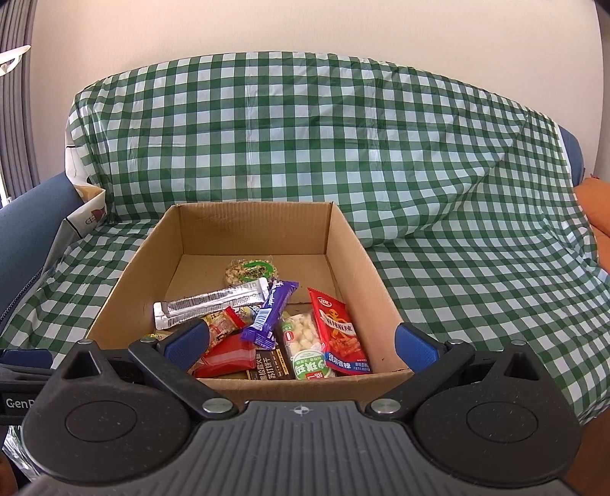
Input: Identify whichever of the round nut cake at (252, 269) and the spot at pixel (290, 11) lies farther from the camera.
Output: The spot at pixel (290, 11)
Input: What distance is the silver bar at (210, 303) from the camera at?
Output: 13.9 inches
Input: Distance of the red chip bag at (337, 330) from the lens?
Output: 12.8 inches
Input: Measure how far the spot at pixel (283, 193) and the open cardboard box at (358, 260) are from each other.
Output: 15.1 inches
Input: Looking at this photo, is the purple bar at (273, 311) farther from the camera than the spot at pixel (97, 84)? Return a boolean.
Output: False
Input: Which is farther out, the open cardboard box at (358, 260) or the red packet at (227, 357)?
Output: The open cardboard box
Input: If you measured from the camera, would the spot at pixel (81, 272) or the spot at pixel (283, 193) be closer?
Output: The spot at pixel (81, 272)
Input: If you stretched a string from the silver bar at (210, 303) straight to the round nut cake at (252, 269), how long would it be?
Output: 3.7 inches
